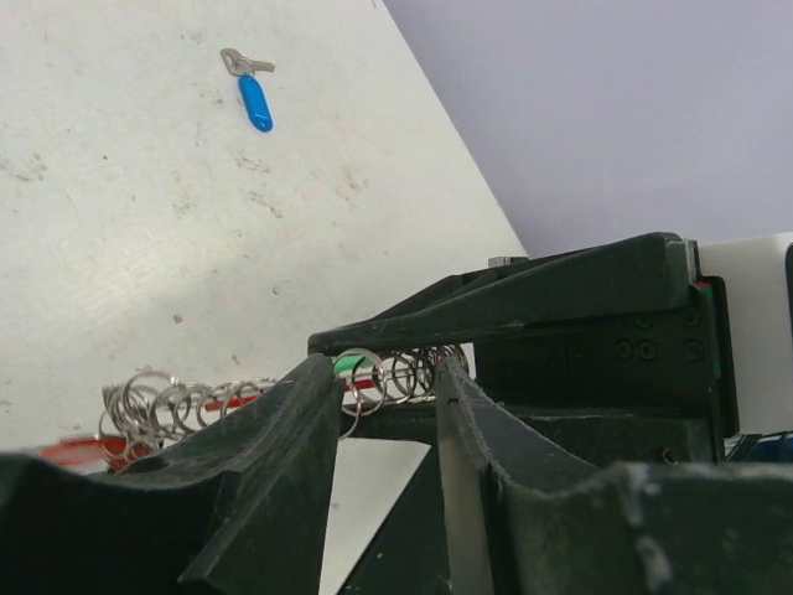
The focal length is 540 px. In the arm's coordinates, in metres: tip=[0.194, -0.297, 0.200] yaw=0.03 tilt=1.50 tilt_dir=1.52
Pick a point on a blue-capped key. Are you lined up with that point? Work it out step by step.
Blue-capped key: pixel (242, 67)
Where the gripper would land if it went straight down: (102, 479)
Error right in the image ≈ 0.005 m
Error up in the image ≈ 0.323 m
Image right, in the arm's axes = (cos(yaw), sin(yaw)) = (cos(0.03), sin(0.03)) = (1.000, 0.030)
Image up, in the arm's axes = (-sin(yaw), cos(yaw)) = (-0.030, 1.000)
Move = error right · image right + error up · image up = 0.005 · (1.000, 0.030) + 0.323 · (-0.030, 1.000) = (-0.005, 0.323) m
Target = tip + move = (0.194, -0.297) + (-0.005, 0.323) = (0.189, 0.026) m
Length of the move = √((-0.005)² + 0.323²) = 0.323 m
Lined up (within 0.02 m)? 0.323 ≥ 0.02, so no
